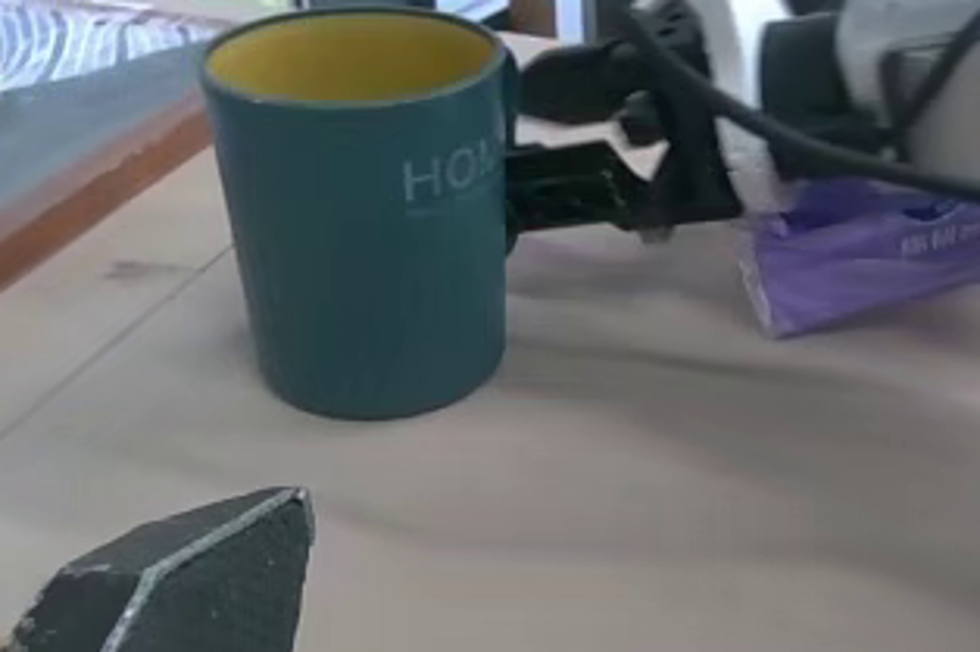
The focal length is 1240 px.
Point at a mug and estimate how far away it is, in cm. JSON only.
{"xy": [366, 201], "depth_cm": 30.5}
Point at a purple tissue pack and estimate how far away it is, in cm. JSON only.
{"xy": [916, 244], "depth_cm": 37.1}
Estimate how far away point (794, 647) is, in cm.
27.2
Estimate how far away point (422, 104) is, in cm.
29.6
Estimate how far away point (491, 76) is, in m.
0.312
